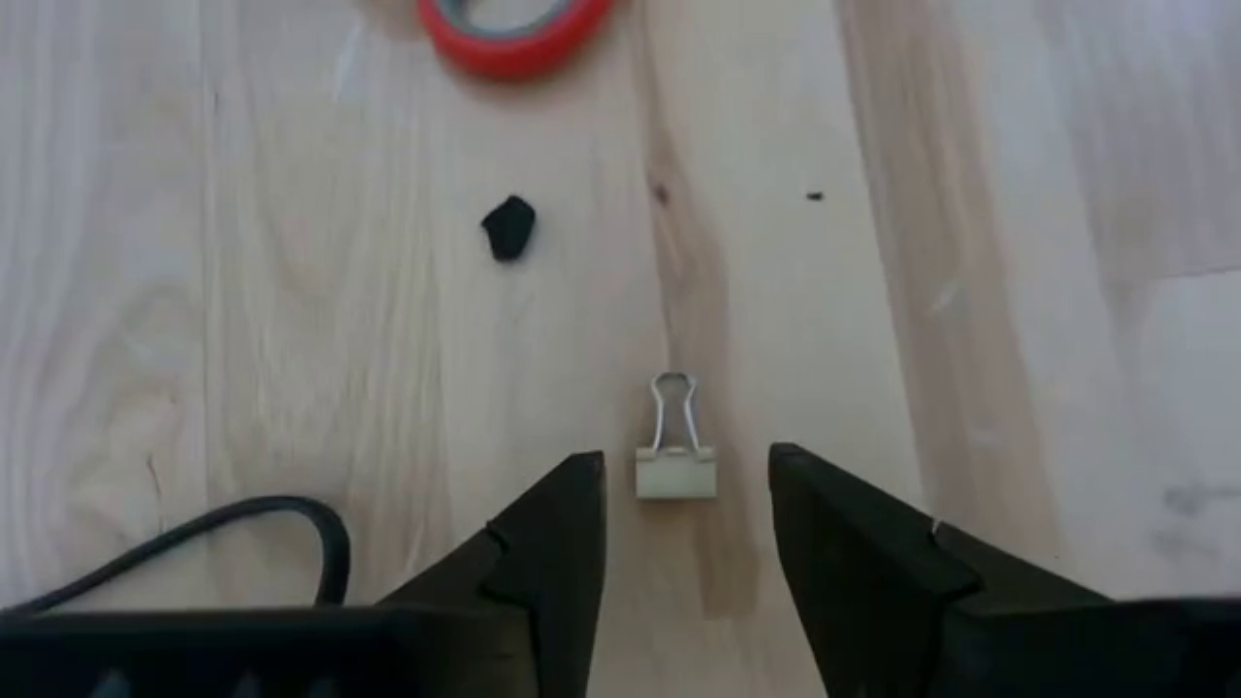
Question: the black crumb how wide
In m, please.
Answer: 0.013

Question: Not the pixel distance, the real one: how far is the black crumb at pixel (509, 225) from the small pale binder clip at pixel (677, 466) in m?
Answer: 0.063

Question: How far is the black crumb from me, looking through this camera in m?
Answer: 0.136

